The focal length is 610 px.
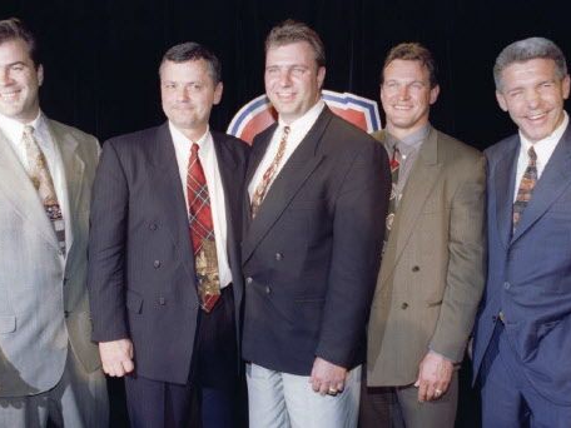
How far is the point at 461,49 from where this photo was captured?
3.06 metres

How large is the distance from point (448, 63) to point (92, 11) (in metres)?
1.79

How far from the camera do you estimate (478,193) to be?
83.9 inches

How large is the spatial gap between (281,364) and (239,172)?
691mm

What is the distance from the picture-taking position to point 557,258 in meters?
2.02

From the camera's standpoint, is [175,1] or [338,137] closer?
[338,137]

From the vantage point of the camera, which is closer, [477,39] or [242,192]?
[242,192]

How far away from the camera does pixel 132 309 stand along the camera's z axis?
2.03 meters

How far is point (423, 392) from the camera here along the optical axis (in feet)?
6.96

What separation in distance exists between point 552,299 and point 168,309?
129 cm

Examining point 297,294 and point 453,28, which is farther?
point 453,28

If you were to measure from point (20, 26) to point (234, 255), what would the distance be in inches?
43.0

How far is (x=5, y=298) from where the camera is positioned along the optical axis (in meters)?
2.01

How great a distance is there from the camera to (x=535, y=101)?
2.12 meters

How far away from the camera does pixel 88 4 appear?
9.78 feet

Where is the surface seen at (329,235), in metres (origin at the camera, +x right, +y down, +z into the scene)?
(0.14, 0.07, 1.96)

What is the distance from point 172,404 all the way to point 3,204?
87 centimetres

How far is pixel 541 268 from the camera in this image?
204 centimetres

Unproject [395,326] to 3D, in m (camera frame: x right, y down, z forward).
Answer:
(0.39, 0.40, 2.14)

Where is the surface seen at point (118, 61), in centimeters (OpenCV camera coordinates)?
(-83, -76, 302)

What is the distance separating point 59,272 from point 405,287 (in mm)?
1190
